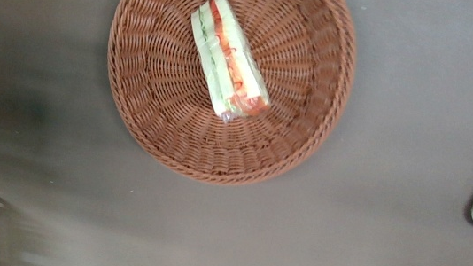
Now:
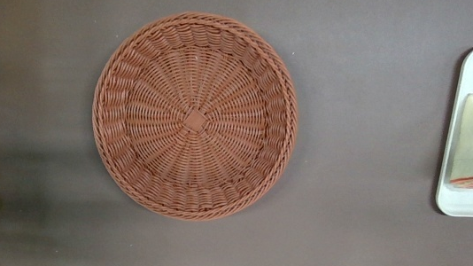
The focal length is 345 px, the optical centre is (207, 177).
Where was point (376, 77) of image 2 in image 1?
[453, 58]
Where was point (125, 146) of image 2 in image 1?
[141, 83]
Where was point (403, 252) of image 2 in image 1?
[417, 254]
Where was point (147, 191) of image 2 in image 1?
[158, 140]
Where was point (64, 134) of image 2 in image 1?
[73, 54]
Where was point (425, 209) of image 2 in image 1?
[456, 216]
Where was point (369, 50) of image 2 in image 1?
[458, 22]
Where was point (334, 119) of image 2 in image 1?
[388, 98]
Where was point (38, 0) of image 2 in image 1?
out of view
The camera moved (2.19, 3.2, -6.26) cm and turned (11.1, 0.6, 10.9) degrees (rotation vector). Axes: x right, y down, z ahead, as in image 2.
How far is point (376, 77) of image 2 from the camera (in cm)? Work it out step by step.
Same point in image 1: (453, 58)
Lens distortion: small
With the camera's turn undone = (453, 58) rotated by (-11.1, -0.6, -10.9) degrees = (415, 89)
Disparity in x = 415 - 376 = 39 px
Pixels from centre = 415 - 207 = 208 px
Depth = (focal length * move right - pixels from centre * move ahead) / disparity = (345 * 2.19 - 208 * (-6.26)) / 39 = (755.55 - (-1302.08)) / 39 = 2057.63 / 39 = 52.8 cm
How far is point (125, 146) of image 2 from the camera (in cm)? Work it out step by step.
Same point in image 1: (141, 83)
Lens distortion: small
With the camera's turn undone = (141, 83) rotated by (-11.1, -0.6, -10.9) degrees = (129, 165)
Disparity in y = 165 - 146 = 19 px
Pixels from centre = 165 - 177 = -12 px
Depth = (focal length * move down - pixels from centre * move ahead) / disparity = (345 * 3.2 - (-12) * (-6.26)) / 19 = (1104 - 75.12) / 19 = 1028.88 / 19 = 54.2 cm
